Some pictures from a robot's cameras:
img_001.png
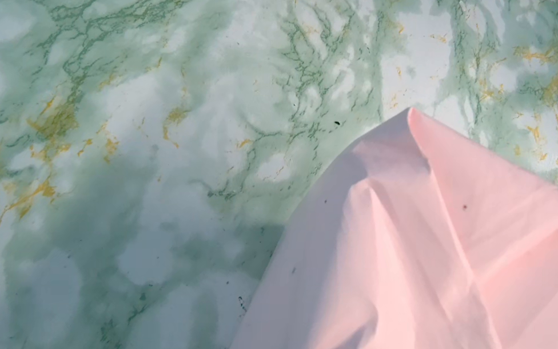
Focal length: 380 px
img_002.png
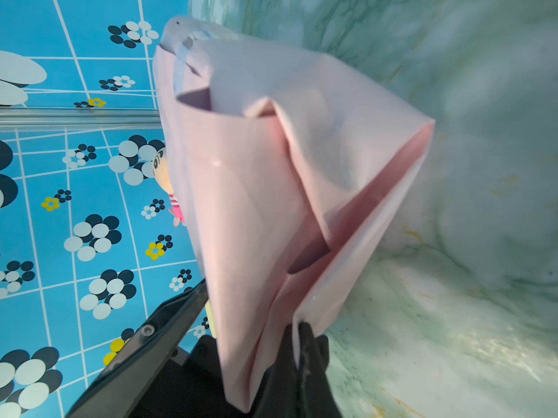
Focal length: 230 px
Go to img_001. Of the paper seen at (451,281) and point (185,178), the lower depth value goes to the paper seen at (451,281).
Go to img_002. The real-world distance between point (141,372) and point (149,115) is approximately 71.5 centimetres.
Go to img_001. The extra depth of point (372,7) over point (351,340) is 22.0 centimetres.
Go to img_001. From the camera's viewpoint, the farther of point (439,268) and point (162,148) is point (162,148).
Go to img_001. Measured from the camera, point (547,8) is 38.8 centimetres away.
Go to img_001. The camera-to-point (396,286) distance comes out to 10.1 centimetres.
